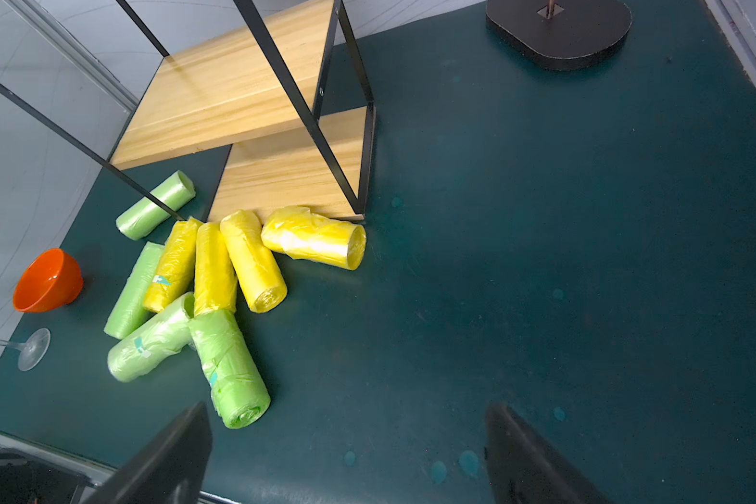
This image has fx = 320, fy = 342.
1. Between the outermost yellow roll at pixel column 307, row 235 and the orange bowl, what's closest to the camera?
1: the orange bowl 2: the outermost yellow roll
2
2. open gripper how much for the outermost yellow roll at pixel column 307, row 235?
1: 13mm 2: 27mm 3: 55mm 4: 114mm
3
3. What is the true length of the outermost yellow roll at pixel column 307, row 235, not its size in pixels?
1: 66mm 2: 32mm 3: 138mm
3
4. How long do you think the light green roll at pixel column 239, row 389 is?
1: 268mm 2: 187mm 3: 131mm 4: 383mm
3
